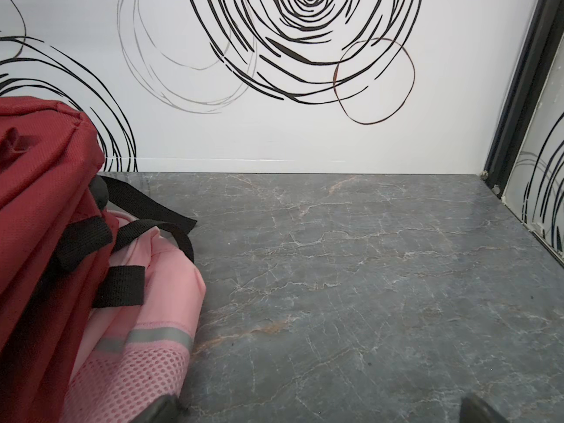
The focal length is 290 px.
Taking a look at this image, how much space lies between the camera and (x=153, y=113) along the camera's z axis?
0.52 meters

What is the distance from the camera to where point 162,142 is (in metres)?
0.54

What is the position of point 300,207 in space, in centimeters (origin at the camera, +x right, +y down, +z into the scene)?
(2.7, -0.5, 39.2)

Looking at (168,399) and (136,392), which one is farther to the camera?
(136,392)

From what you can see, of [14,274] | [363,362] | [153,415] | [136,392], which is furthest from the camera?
[363,362]

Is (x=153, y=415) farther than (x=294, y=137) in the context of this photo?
No

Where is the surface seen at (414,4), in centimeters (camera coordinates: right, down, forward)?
(18.6, -26.9, 38.7)

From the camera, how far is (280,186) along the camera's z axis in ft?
1.46

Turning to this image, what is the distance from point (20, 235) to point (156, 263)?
0.419ft

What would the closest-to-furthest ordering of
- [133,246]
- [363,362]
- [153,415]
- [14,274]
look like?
1. [153,415]
2. [14,274]
3. [363,362]
4. [133,246]

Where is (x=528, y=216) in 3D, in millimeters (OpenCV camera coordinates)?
(376, 8, 398)

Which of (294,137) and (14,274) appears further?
(294,137)

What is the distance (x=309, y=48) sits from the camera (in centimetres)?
43.8

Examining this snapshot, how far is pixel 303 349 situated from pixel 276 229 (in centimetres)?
15.3

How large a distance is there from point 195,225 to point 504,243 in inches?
14.35

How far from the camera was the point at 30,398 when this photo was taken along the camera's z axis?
154 mm

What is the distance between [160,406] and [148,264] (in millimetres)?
196

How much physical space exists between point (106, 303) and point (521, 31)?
564 mm

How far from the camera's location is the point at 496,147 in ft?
1.44

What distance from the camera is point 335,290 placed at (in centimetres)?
27.1

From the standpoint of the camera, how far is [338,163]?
503mm

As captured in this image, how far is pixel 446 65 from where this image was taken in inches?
16.20

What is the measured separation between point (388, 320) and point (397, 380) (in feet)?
0.16
